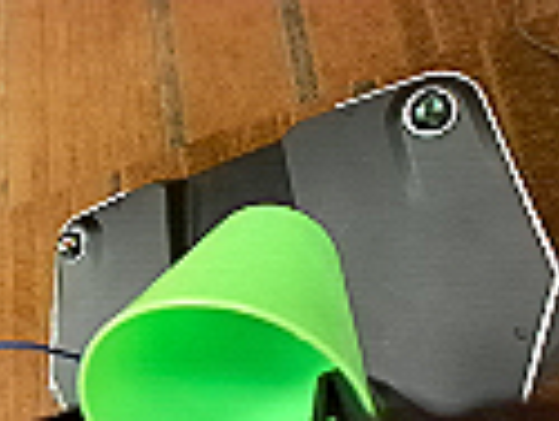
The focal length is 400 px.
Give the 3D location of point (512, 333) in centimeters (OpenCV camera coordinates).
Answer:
(20.7, 11.0, 35.6)

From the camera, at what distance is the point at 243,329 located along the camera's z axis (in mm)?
151

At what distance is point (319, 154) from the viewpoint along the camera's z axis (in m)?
0.470

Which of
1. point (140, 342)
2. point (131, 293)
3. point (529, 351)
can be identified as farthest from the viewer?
point (131, 293)

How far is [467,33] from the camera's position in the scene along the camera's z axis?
0.692m

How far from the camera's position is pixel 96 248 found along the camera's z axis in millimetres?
603

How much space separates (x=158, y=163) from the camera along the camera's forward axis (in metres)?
0.920

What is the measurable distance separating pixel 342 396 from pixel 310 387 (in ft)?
0.164

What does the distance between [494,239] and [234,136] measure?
580mm

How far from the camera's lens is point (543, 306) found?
0.352 meters

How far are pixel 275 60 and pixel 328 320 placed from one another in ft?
2.593

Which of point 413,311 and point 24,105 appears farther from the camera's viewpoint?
point 24,105

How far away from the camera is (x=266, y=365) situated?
15.4 centimetres

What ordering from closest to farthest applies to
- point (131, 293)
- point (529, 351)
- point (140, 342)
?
point (140, 342), point (529, 351), point (131, 293)

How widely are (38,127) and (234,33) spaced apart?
2.038 feet

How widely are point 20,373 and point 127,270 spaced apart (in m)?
0.731

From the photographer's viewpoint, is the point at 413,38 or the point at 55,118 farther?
the point at 55,118

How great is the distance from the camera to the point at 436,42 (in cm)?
71.1

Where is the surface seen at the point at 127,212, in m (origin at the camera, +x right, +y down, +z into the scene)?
(-0.223, 0.003, 0.596)

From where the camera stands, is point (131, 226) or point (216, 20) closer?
point (131, 226)

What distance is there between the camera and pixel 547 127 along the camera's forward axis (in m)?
0.624

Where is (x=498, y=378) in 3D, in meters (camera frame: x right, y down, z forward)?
(0.193, 0.148, 0.353)

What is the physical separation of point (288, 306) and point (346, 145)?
14.44 inches
